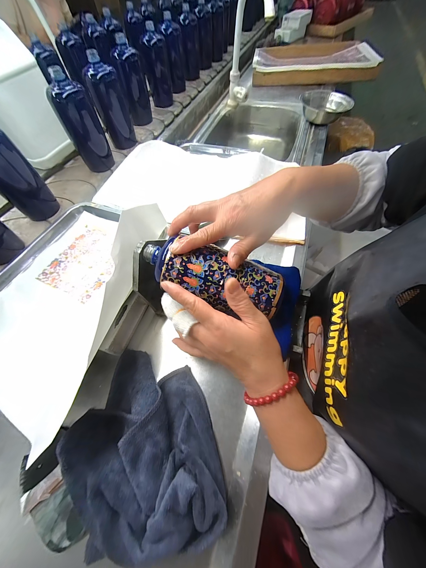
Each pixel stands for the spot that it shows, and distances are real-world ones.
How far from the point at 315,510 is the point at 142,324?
30.2 centimetres

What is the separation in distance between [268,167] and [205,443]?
62.7 centimetres

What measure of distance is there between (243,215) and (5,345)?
15.44 inches

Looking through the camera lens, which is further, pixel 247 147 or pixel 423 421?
pixel 247 147

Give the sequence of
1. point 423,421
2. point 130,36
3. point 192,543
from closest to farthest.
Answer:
point 423,421
point 192,543
point 130,36

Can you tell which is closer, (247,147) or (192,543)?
(192,543)

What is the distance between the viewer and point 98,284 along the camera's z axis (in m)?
0.338

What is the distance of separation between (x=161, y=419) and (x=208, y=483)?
83 mm

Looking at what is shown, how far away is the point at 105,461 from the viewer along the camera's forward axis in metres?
0.233

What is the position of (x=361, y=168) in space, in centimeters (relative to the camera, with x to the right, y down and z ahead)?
(20.1, -15.6, 26.3)

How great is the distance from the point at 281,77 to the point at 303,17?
2.475 ft

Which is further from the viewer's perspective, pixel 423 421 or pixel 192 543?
pixel 192 543

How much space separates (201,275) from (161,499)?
23.8cm

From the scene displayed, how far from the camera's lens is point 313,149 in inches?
22.83

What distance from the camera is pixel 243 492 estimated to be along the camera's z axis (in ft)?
0.756

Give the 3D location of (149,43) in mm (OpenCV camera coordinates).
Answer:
(-206, -774, 626)

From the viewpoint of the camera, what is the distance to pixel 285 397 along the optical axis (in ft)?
0.638

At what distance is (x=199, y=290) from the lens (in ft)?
0.780

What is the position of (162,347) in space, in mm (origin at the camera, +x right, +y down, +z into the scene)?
(-85, 106, 326)

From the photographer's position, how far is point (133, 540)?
199 millimetres

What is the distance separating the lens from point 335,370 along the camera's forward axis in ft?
0.684

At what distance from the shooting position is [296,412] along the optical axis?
0.191 meters

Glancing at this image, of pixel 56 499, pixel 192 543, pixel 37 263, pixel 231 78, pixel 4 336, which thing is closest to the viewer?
pixel 192 543
